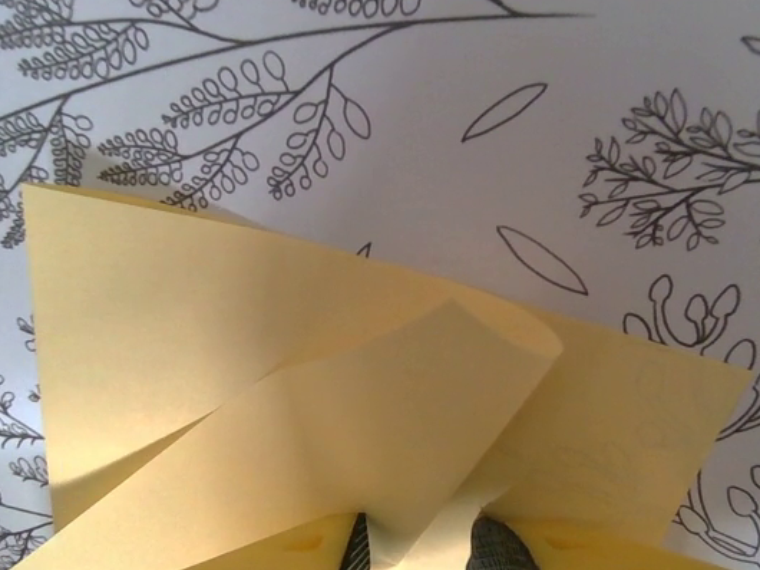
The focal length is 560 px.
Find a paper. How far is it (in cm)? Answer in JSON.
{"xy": [390, 379], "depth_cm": 7.9}
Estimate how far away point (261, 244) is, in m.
0.075
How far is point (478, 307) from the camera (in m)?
0.074
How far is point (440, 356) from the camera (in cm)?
7.6
